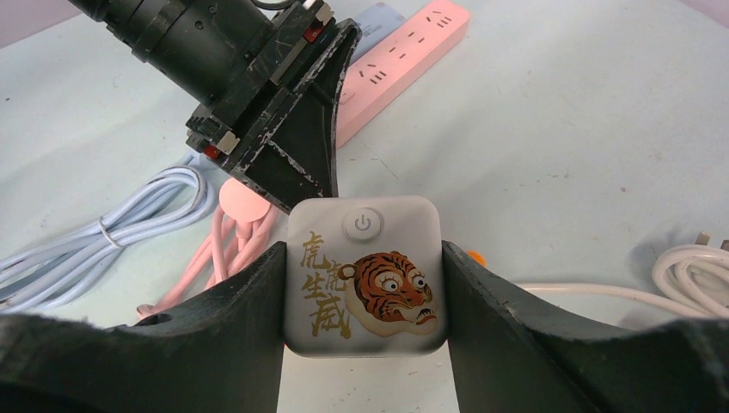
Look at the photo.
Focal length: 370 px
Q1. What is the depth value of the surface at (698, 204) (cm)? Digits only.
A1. 30.2

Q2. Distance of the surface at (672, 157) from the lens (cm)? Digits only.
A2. 32.1

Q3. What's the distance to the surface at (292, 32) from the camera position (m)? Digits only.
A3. 0.169

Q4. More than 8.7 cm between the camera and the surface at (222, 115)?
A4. yes

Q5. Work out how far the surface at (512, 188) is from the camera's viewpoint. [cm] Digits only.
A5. 31.2

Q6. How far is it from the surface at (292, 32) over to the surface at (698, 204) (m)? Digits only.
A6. 0.343

